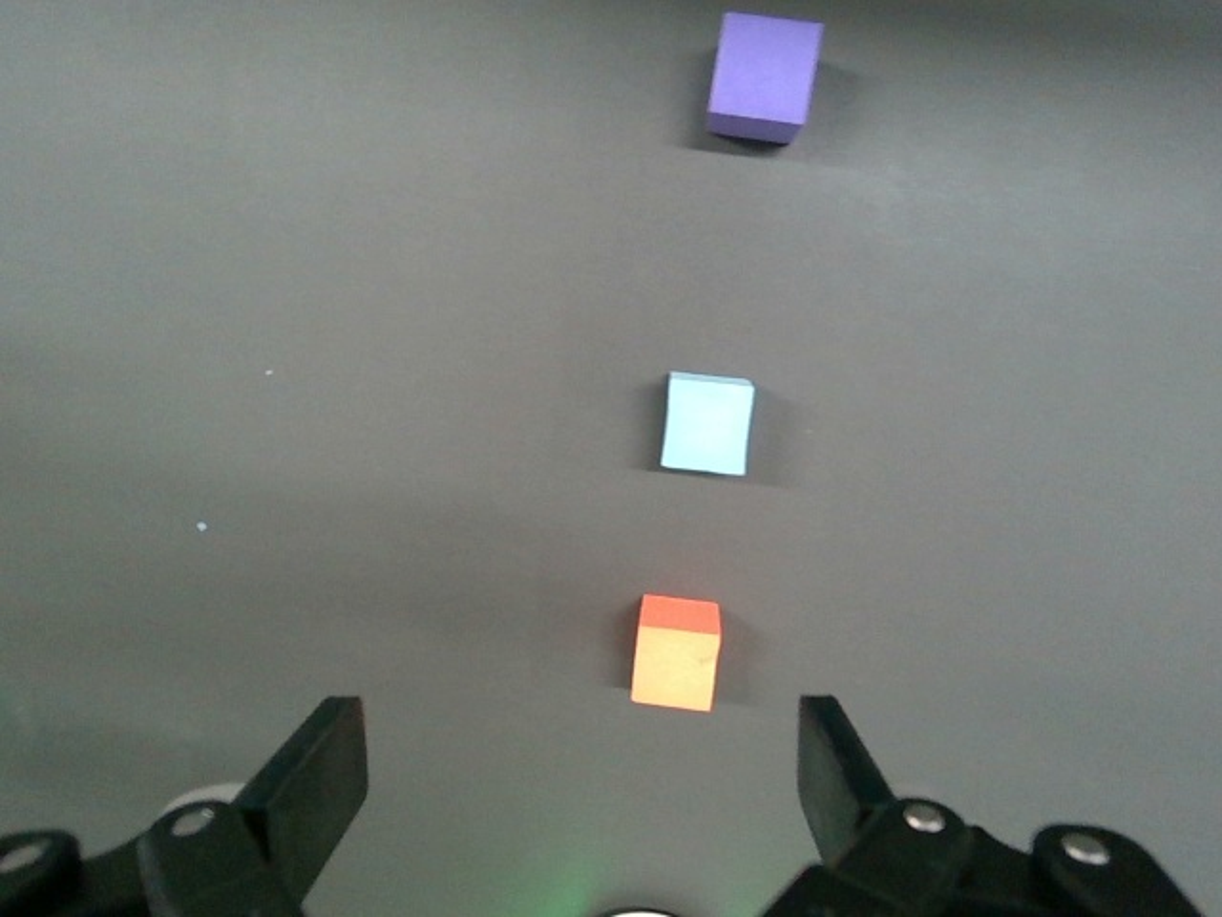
Q1. Could a parallel gripper set to 3.1cm close around the blue block near (707, 421)?
A. Yes
B. No
A1. B

Q2. which is deeper the orange block near (674, 652) or the purple block near (768, 79)
A. the orange block
B. the purple block
A2. A

Q3. What's the distance from my viewpoint to the blue block near (707, 421)?
A. 171.9cm
B. 93.5cm
C. 50.8cm
D. 316.1cm
A3. C

